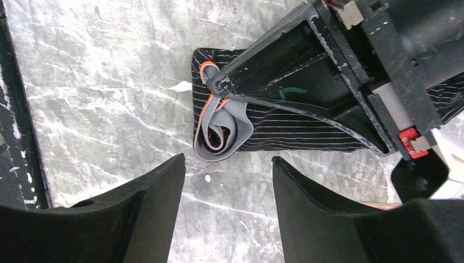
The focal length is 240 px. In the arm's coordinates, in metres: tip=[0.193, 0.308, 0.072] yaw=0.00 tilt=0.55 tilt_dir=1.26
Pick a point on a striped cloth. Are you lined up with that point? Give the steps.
Striped cloth: pixel (287, 131)
Spot straight below the gripper: (221, 142)
Gap right in the picture ≈ 0.056 m
Gap up in the picture ≈ 0.000 m
Picture right, in the arm's axes = (cos(yaw), sin(yaw)) = (cos(0.00), sin(0.00)) = (1.000, 0.000)
Picture up, in the arm's axes = (-sin(yaw), cos(yaw)) = (0.000, 1.000)
Move = gap right * picture right + gap up * picture up = 0.056 * (1.000, 0.000) + 0.000 * (0.000, 1.000) = (0.056, 0.000) m
Target = tip + move = (0.193, 0.308) + (0.056, 0.000) = (0.249, 0.308) m
Distance to move = sqrt(0.056^2 + 0.000^2) = 0.056 m
Lined up (within 0.02 m)? 0.056 >= 0.02, so no
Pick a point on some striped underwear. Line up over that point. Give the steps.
Striped underwear: pixel (239, 126)
Spot straight below the gripper: (221, 142)
Gap right in the picture ≈ 0.014 m
Gap up in the picture ≈ 0.010 m
Picture right, in the arm's axes = (cos(yaw), sin(yaw)) = (cos(0.00), sin(0.00)) = (1.000, 0.000)
Picture up, in the arm's axes = (-sin(yaw), cos(yaw)) = (0.000, 1.000)
Move = gap right * picture right + gap up * picture up = 0.014 * (1.000, 0.000) + 0.010 * (0.000, 1.000) = (0.014, 0.010) m
Target = tip + move = (0.193, 0.308) + (0.014, 0.010) = (0.207, 0.318) m
Distance to move = sqrt(0.014^2 + 0.010^2) = 0.017 m
Lined up already (within 0.02 m)? 0.017 < 0.02, so yes
